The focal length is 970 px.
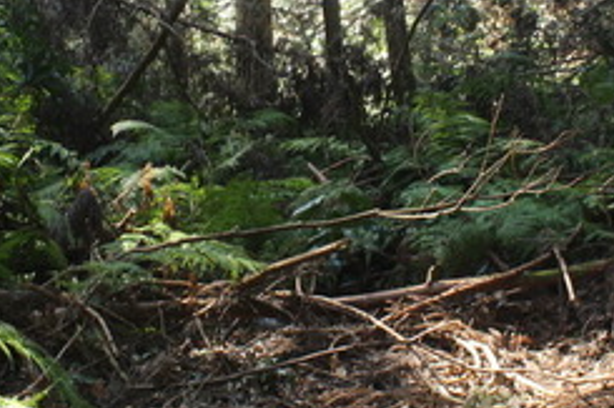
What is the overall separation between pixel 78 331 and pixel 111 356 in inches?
7.9

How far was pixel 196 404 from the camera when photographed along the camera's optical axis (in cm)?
368

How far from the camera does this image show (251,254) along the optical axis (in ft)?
16.8

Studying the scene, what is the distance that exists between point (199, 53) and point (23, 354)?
5.07 m

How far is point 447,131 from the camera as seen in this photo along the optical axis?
6.73m

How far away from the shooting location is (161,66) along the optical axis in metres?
8.17

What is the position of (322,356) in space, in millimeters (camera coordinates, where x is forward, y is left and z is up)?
(4094, -61, -621)

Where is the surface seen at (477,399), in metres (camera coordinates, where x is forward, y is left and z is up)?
(3.64, -0.62, -0.70)

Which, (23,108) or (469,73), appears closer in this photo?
(23,108)

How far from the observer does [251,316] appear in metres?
4.53

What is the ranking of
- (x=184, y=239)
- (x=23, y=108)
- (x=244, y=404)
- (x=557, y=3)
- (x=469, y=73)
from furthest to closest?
(x=557, y=3) > (x=469, y=73) > (x=23, y=108) > (x=184, y=239) > (x=244, y=404)

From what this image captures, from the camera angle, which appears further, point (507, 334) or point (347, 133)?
point (347, 133)

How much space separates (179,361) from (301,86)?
420 centimetres

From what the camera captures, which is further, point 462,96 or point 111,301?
point 462,96

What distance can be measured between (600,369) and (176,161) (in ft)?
11.7

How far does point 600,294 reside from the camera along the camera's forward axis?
15.2 feet

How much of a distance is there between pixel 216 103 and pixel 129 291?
404cm

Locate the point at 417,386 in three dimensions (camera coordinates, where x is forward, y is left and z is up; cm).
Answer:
(379, -42, -69)

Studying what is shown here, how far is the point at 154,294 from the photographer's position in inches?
178

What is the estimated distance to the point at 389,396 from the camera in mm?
3718

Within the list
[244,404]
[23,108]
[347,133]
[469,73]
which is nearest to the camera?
[244,404]

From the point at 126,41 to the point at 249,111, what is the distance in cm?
117

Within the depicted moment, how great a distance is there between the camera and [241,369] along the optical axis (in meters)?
3.99
